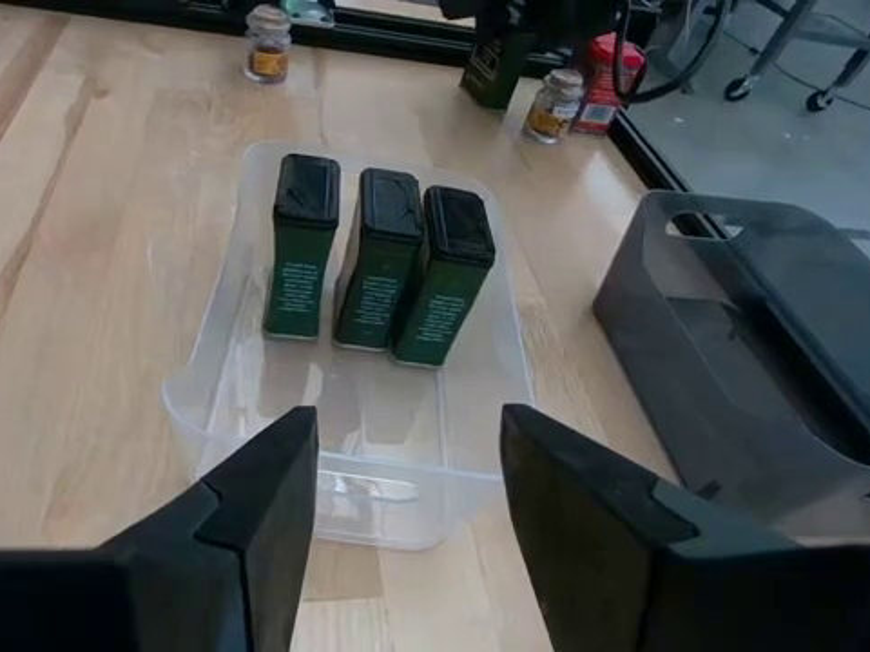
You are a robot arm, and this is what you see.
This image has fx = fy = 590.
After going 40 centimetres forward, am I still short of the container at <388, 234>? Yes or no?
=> No.
